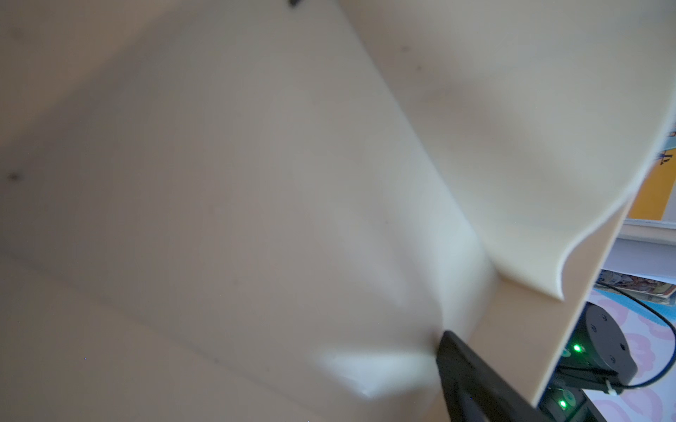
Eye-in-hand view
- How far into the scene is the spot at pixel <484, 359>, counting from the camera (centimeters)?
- Approx. 9.9cm
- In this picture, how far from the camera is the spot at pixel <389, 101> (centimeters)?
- Approx. 6.9cm
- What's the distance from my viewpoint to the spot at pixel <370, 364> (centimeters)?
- Approx. 8.5cm
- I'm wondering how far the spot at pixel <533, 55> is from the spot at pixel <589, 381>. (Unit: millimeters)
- Approx. 327mm
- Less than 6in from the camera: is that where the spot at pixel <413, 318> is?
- Yes
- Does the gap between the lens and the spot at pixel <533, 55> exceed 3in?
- No
